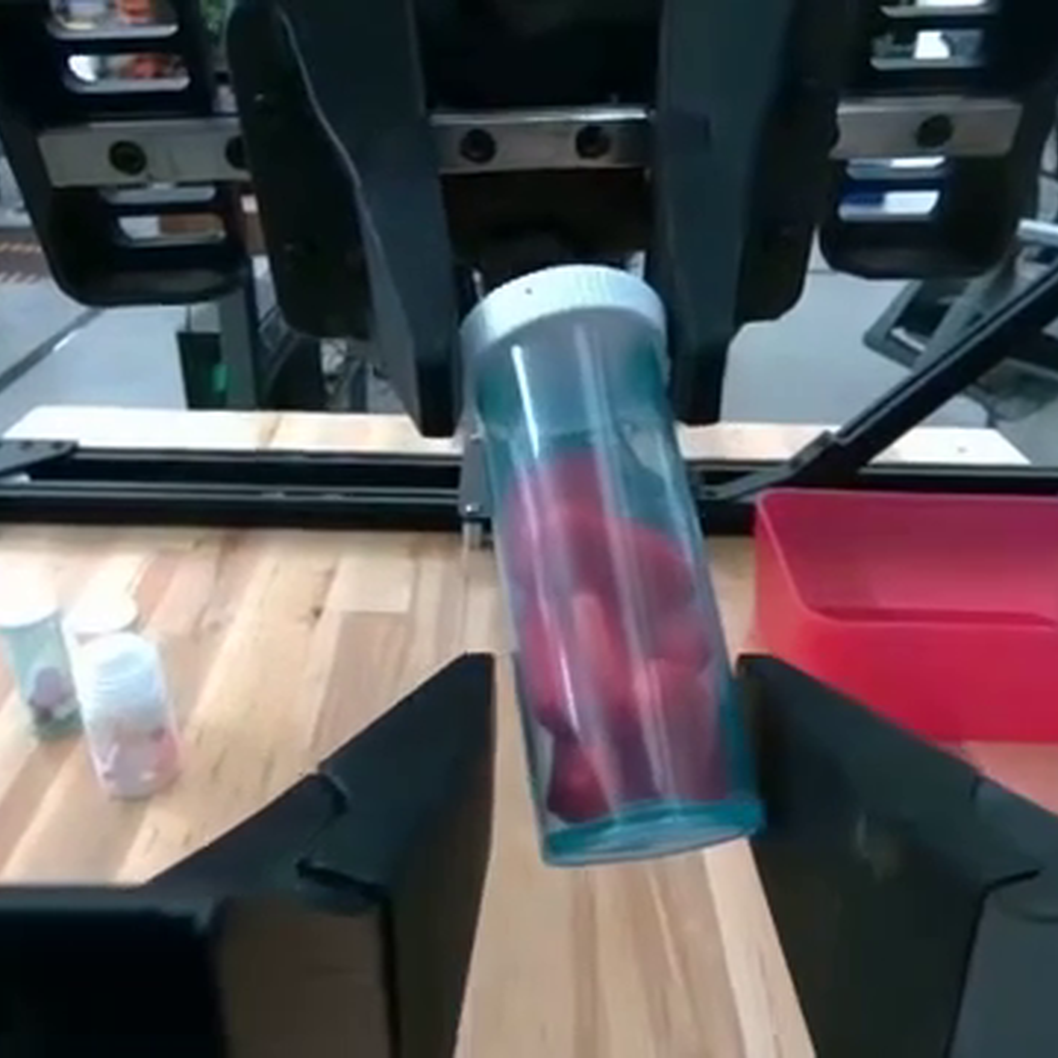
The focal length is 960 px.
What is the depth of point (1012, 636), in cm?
40.9
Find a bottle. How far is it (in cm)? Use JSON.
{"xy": [639, 762], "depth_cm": 8.9}
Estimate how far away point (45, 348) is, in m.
3.346
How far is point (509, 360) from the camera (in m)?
0.109
